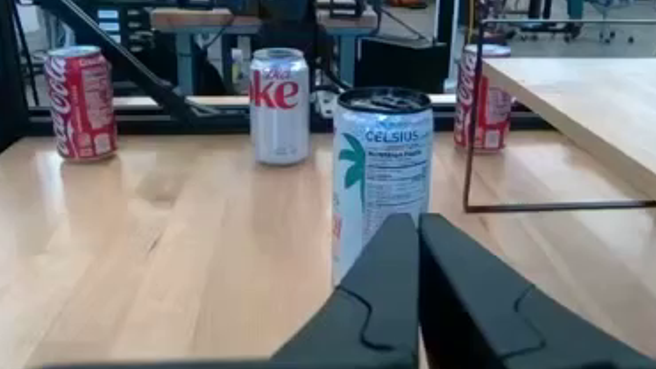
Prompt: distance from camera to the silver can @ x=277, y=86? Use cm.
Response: 60.7 cm

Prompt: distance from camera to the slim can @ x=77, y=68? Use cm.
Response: 60.8 cm

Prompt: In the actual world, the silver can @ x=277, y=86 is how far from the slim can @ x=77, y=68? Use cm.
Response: 21.4 cm

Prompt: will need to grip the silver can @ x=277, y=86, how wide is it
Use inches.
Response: 2.5 in

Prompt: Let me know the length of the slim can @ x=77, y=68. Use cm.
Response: 12.5 cm

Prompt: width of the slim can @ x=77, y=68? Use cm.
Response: 6.1 cm

